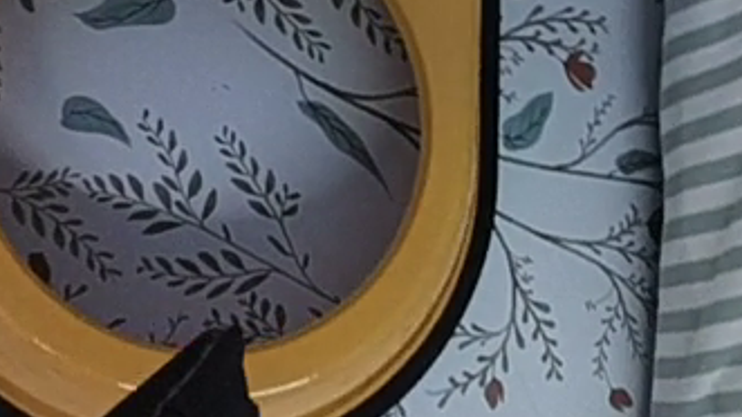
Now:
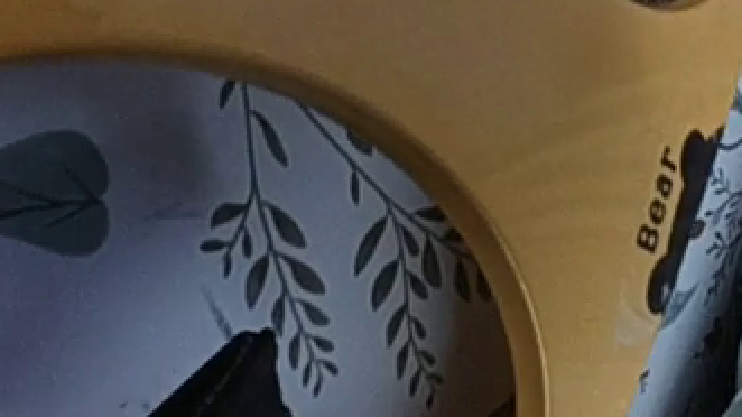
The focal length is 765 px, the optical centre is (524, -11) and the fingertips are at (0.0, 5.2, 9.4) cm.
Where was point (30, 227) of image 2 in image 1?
[139, 18]
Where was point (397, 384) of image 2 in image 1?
[374, 48]
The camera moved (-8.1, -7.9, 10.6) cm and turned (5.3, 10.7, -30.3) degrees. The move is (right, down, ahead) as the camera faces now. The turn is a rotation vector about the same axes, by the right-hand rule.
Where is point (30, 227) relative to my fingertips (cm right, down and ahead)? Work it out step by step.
In image 1: (139, 18)
Lens distortion: too large to triangulate
Depth ≈ 8.9 cm
Right of the camera ≈ -7.0 cm
Down from the camera ≈ 3.4 cm
From the fingertips = (right, down, depth) - fingertips = (-7.0, 3.4, 8.9) - (0.0, 5.2, 9.4) = (-7.0, -1.8, -0.5) cm
Between the fingers? no
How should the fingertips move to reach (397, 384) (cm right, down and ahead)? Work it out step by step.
In image 1: (374, 48)
Lens distortion: too large to triangulate
Depth ≈ 14.0 cm
Right of the camera ≈ -2.6 cm
Down from the camera ≈ 8.0 cm
From the fingertips = (right, down, depth) - fingertips = (-2.6, 8.0, 14.0) - (0.0, 5.2, 9.4) = (-2.6, 2.8, 4.6) cm
Between the fingers? no
